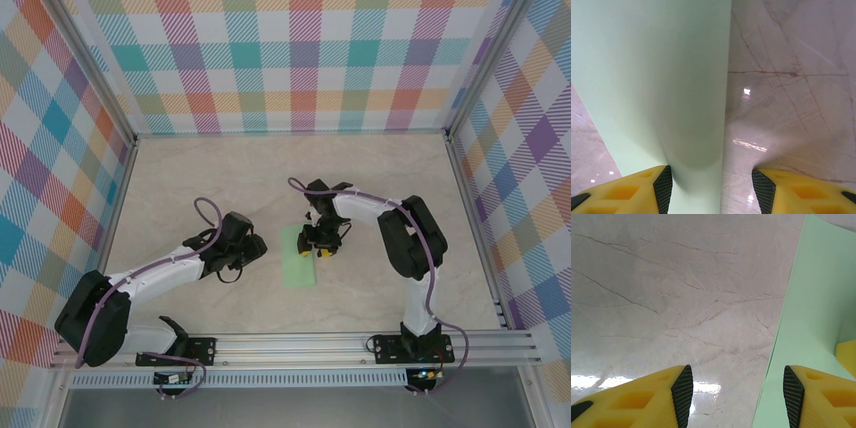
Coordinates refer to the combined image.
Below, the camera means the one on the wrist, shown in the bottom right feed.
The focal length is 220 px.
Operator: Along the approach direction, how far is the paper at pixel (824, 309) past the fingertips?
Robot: 10.8 cm
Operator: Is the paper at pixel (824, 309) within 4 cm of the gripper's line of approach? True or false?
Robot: False
